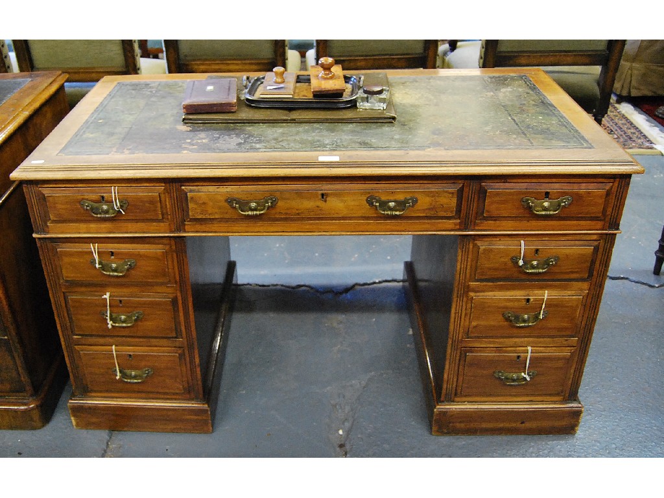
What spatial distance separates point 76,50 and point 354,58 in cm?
121

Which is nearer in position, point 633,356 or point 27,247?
point 27,247

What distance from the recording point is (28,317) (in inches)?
75.4

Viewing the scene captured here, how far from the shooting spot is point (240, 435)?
6.45 ft

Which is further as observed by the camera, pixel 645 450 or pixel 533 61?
pixel 533 61

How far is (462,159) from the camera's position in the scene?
1.57 meters

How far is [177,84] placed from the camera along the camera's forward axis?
6.91 ft

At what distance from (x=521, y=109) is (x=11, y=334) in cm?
168

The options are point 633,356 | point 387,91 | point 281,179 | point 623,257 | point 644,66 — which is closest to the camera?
point 281,179

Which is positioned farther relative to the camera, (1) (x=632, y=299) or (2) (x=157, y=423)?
(1) (x=632, y=299)

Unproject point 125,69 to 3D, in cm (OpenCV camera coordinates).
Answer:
(-91, -79, 272)

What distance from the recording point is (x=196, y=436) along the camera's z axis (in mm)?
1969

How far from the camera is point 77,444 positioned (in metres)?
1.93

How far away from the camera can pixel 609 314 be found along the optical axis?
248 cm

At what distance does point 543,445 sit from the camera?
194cm

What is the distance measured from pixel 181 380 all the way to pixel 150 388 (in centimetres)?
10

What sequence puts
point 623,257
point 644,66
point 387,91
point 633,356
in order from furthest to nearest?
point 644,66
point 623,257
point 633,356
point 387,91

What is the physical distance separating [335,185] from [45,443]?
1.24 m

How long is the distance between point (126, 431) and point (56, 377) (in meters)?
0.33

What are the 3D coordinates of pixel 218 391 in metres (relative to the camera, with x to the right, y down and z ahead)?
(-0.39, 0.49, 2.12)

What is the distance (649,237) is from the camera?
2.96 m

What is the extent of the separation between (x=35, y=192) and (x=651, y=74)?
4.20 meters

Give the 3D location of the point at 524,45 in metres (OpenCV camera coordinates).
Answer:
(0.87, -0.92, 2.78)
